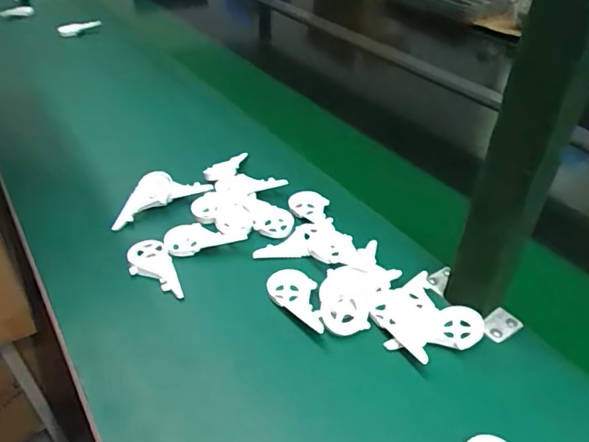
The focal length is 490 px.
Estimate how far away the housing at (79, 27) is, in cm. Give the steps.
Opposite edges: (56, 29), (101, 24)
True size ~ 10.3 cm
Size in the image = sqrt((101 - 56)**2 + (29 - 24)**2) = 45 px
Depth = focal length * true size / size in the image = 490 * 10.3 / 45 = 112.2 cm
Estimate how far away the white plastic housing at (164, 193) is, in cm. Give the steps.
Opposite edges: (111, 229), (212, 185)
True size ~ 14.1 cm
Size in the image = sqrt((212 - 111)**2 + (229 - 185)**2) = 110 px
Depth = focal length * true size / size in the image = 490 * 14.1 / 110 = 62.8 cm
